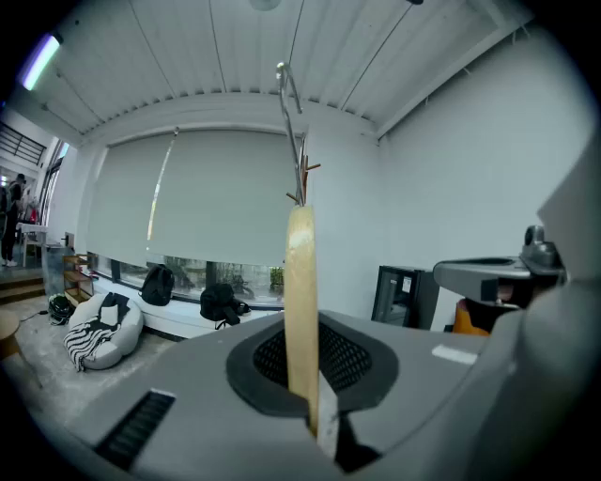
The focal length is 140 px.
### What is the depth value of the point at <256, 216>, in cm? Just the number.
150

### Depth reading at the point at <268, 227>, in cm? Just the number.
152

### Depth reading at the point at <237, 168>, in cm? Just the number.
147

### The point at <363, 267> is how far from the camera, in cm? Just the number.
146

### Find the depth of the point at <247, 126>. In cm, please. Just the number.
145

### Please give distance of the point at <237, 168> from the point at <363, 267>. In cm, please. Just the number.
183

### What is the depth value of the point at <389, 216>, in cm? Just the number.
149

